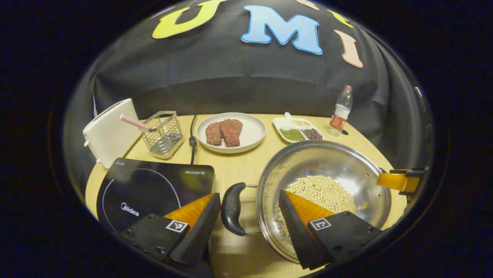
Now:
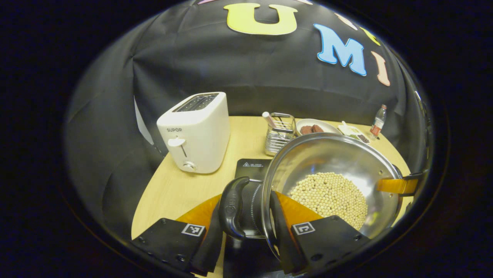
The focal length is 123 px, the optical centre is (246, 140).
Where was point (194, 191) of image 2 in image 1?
hidden
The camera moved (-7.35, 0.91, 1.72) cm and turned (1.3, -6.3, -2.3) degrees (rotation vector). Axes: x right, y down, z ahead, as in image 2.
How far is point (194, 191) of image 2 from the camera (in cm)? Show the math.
In image 1: hidden, so can't triangulate
Depth by eye: about 24.5 cm
